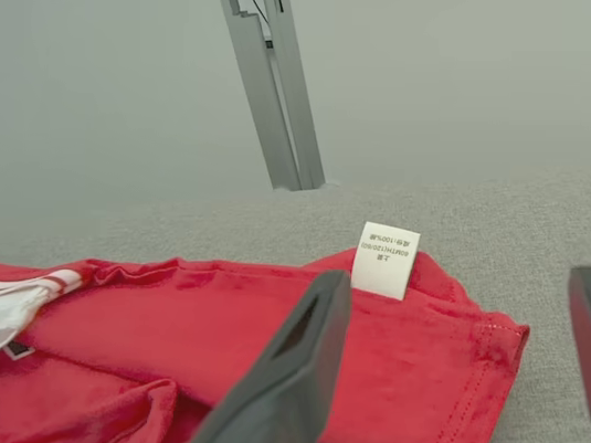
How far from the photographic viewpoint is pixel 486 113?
0.69 m

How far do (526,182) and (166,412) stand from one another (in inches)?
12.41

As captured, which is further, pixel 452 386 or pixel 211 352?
pixel 211 352

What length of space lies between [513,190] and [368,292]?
21.6cm

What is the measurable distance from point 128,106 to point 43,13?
0.452 ft

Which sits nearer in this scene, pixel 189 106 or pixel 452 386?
pixel 452 386

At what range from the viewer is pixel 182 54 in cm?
73.8

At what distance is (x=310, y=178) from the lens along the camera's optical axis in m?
0.79

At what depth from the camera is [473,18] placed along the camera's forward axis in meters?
0.64

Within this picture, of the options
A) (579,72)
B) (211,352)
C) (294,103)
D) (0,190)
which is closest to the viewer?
(211,352)

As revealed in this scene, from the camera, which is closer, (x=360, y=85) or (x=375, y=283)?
(x=375, y=283)

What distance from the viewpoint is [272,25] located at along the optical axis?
69.9 centimetres

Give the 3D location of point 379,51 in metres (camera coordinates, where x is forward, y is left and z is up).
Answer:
(0.684, -0.105, 0.213)

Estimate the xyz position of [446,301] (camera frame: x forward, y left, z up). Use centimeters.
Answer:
(24.1, -6.8, -3.6)

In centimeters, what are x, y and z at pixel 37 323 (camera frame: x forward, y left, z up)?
(30.7, 12.5, -5.1)

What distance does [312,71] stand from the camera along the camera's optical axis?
71.7 cm

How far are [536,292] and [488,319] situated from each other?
86 millimetres

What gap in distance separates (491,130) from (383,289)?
20.94 inches

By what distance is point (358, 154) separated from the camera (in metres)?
0.76

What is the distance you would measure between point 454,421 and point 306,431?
132 mm

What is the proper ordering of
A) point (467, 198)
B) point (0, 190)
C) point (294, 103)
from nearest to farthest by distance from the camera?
point (467, 198) → point (294, 103) → point (0, 190)

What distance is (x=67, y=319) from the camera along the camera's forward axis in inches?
11.93

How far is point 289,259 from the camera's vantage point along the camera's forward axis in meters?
0.36
